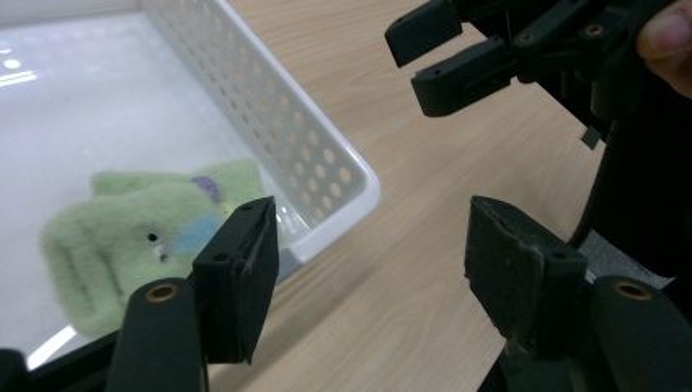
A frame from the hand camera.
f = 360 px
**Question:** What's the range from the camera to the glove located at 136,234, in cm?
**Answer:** About 16 cm from the camera.

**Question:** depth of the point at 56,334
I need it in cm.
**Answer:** Close to 18 cm.

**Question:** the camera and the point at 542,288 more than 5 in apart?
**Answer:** no

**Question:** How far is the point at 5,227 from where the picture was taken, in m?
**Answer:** Depth: 0.19 m.

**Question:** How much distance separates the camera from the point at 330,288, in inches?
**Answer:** Maybe 9 in.

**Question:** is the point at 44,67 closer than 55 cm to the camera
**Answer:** yes

